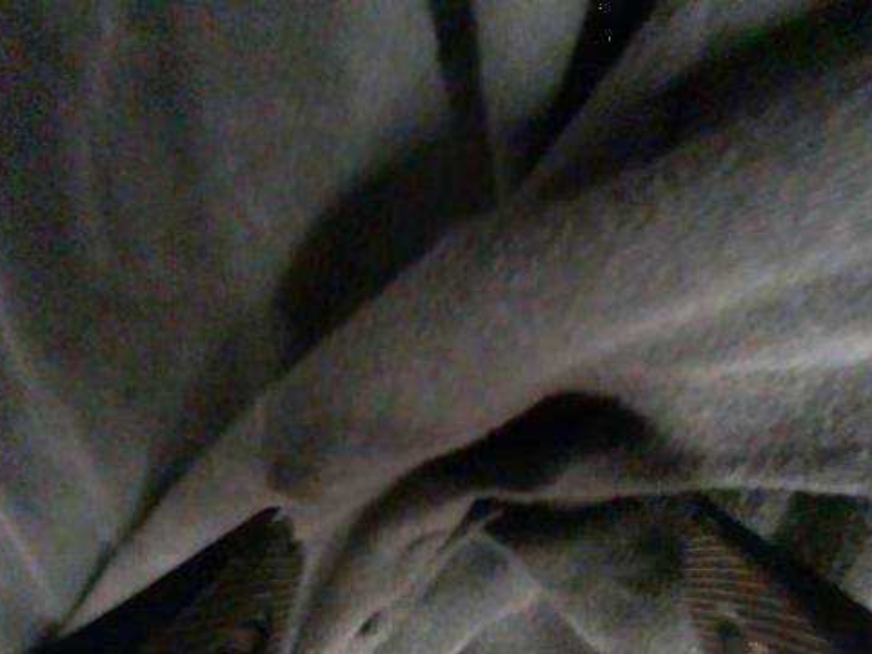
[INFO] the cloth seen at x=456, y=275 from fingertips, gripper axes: 0.2 in to the left / 1.8 in up / 0.0 in forward.
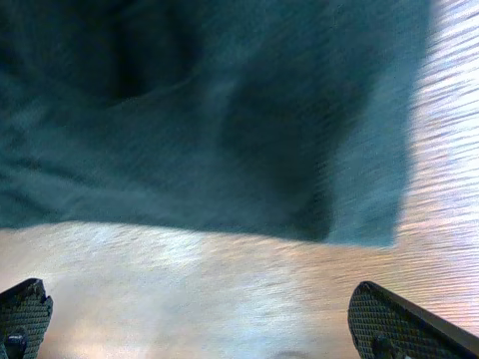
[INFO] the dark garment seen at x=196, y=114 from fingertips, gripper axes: 0.0 in to the left / 1.8 in up / 1.2 in forward.
